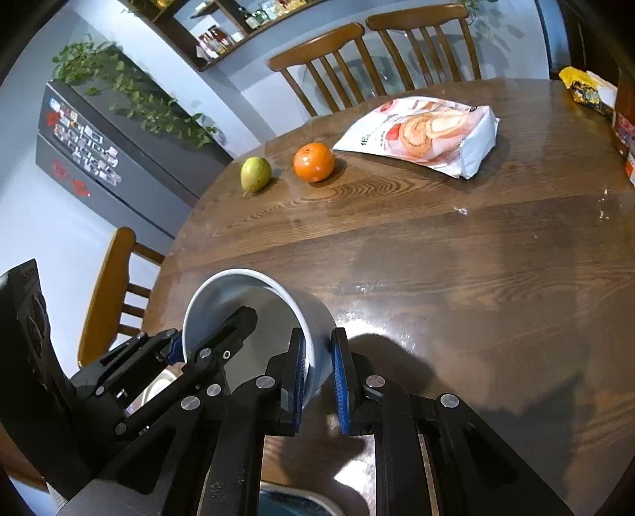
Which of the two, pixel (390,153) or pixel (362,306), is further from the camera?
Pixel (390,153)
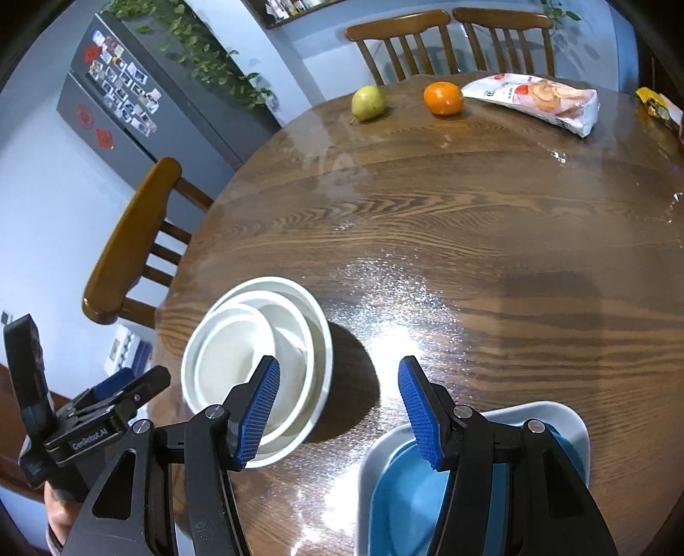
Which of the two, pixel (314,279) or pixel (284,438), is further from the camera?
Pixel (314,279)
